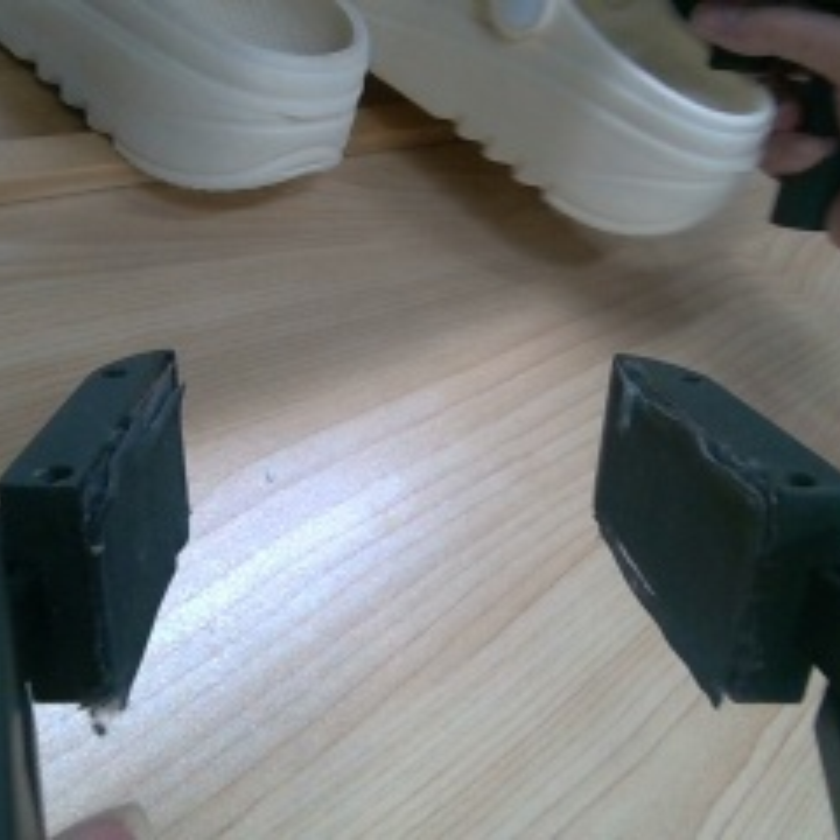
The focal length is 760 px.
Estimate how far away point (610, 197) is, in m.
0.283
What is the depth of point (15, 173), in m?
0.239
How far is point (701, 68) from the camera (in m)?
0.297
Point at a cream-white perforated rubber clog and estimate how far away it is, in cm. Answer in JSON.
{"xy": [572, 82], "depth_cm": 26.2}
